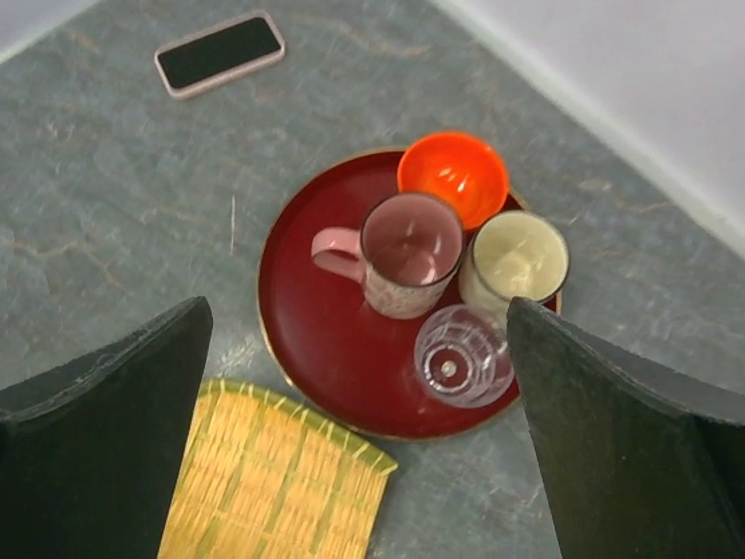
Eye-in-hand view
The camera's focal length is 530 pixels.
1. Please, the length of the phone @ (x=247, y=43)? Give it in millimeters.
157 millimeters
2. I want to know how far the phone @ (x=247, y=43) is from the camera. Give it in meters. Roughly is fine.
0.66 meters
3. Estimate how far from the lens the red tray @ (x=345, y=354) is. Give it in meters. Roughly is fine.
0.52 meters
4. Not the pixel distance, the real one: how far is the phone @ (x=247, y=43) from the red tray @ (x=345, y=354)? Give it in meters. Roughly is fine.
0.41 meters
